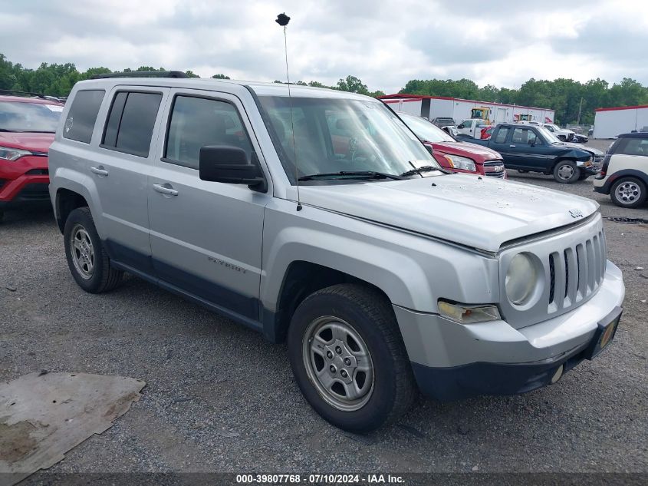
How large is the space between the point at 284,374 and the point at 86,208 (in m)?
2.64

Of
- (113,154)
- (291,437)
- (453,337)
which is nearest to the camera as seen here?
(453,337)

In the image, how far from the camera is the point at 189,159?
153 inches

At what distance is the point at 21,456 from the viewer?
9.34 feet

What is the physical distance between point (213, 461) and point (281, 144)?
190cm

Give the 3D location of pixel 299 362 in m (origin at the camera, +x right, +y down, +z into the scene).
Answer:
(-0.15, 0.72, 3.26)

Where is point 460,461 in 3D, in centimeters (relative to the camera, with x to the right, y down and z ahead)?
(74, 118, 291)

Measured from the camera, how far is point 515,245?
2613mm

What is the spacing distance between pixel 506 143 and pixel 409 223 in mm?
15410

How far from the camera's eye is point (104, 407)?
3.34m

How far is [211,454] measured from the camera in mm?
2910

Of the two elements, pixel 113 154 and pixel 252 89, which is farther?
pixel 113 154

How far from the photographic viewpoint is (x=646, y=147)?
11.7m

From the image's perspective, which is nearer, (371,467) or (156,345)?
(371,467)

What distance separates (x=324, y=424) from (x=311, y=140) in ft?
5.92

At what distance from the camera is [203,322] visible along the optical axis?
15.4 feet

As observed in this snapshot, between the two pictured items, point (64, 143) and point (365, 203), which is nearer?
point (365, 203)

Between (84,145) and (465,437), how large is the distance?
13.3 feet

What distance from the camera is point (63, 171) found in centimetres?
514

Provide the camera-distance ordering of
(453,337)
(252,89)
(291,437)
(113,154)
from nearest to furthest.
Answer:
(453,337)
(291,437)
(252,89)
(113,154)

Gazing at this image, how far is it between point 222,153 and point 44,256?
459 cm

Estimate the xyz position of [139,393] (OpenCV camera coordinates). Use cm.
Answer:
(-120, 98, 352)

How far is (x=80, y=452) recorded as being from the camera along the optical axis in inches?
114
